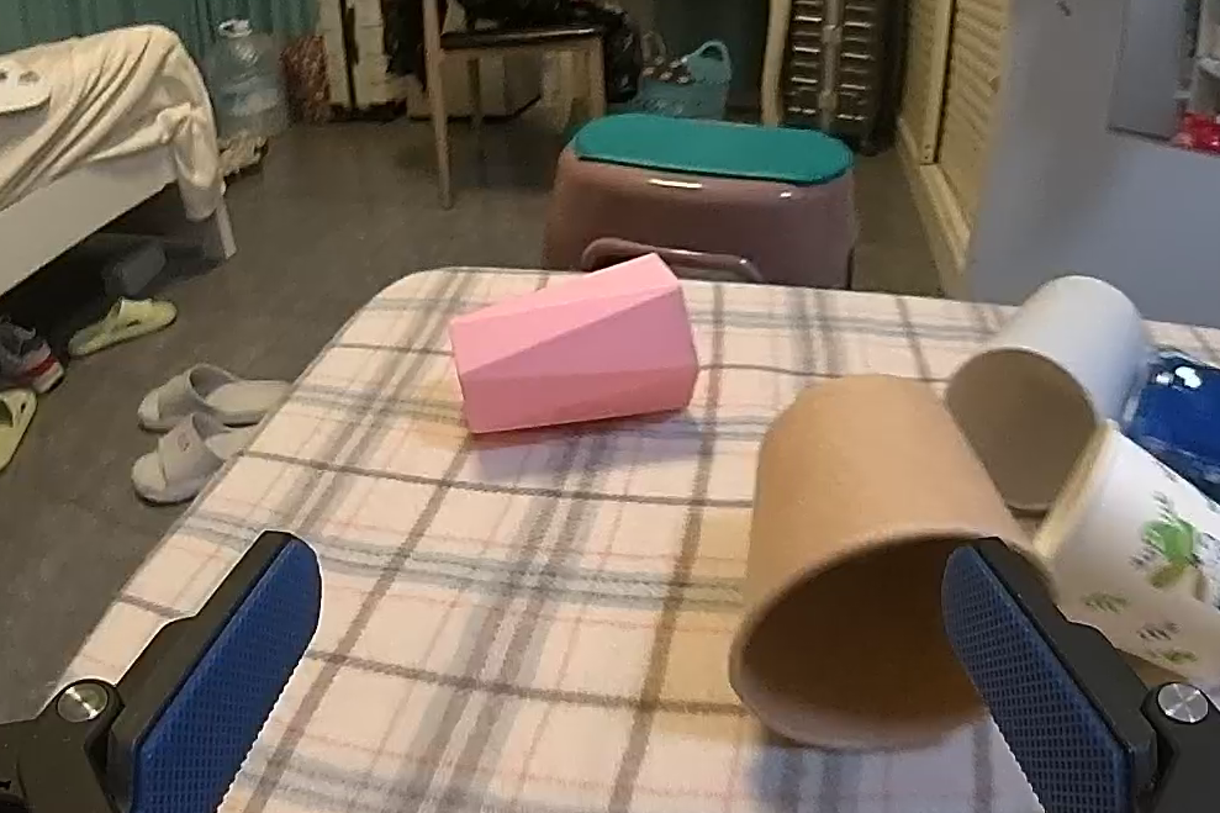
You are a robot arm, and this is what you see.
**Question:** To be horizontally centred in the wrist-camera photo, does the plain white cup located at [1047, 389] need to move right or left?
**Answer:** left

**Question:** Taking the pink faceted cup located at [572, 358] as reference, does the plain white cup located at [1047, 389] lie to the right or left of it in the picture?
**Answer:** right

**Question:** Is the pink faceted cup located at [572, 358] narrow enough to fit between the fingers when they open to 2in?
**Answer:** No

